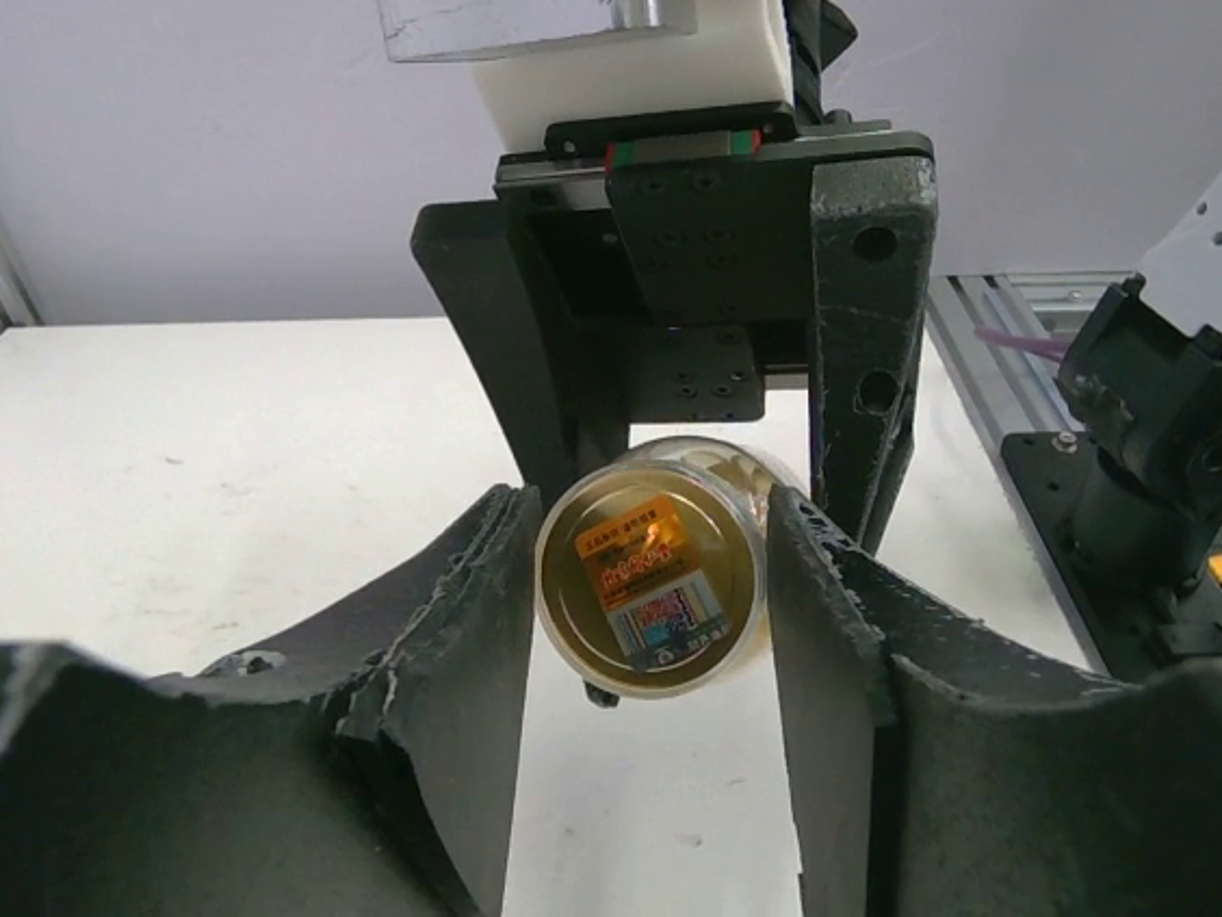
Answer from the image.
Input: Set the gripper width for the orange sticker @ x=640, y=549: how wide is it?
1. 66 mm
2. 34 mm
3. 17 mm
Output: 3.
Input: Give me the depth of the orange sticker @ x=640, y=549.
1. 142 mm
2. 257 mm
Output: 1.
